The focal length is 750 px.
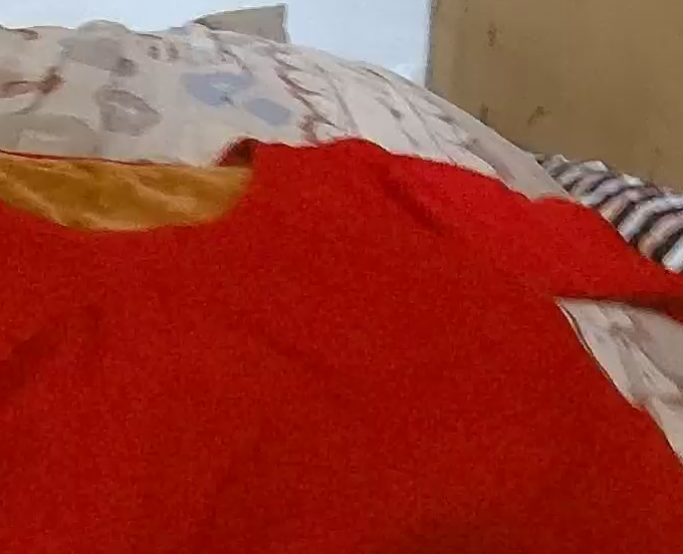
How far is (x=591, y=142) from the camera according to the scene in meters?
1.030

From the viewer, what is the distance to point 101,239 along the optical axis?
309mm

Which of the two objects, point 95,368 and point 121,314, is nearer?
point 95,368

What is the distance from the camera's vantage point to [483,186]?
0.437m

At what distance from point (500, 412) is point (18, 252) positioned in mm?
197

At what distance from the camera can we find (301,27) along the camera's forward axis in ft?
4.427

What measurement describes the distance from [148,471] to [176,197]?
0.224 meters

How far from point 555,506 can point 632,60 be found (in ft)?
2.964

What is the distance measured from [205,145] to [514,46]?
2.871 ft

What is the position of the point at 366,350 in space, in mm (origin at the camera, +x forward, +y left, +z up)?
(242, -8, -24)

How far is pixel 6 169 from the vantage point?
0.348 meters

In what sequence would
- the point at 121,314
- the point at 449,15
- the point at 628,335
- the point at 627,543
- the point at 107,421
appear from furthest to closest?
the point at 449,15 > the point at 628,335 > the point at 121,314 > the point at 107,421 > the point at 627,543

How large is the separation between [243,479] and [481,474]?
6.1 centimetres

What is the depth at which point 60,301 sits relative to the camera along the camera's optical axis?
0.833 feet

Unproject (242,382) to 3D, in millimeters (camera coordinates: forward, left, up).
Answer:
(214, 29, -31)

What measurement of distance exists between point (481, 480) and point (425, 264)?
15.3 centimetres

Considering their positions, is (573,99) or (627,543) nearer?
(627,543)

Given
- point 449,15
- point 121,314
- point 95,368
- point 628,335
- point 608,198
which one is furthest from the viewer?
point 449,15

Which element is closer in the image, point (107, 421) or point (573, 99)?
point (107, 421)

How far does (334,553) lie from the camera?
14.9 cm

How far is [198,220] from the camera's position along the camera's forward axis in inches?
13.94

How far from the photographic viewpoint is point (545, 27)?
1.099 m

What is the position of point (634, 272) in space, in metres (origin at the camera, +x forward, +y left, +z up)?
(0.377, -0.156, 0.008)
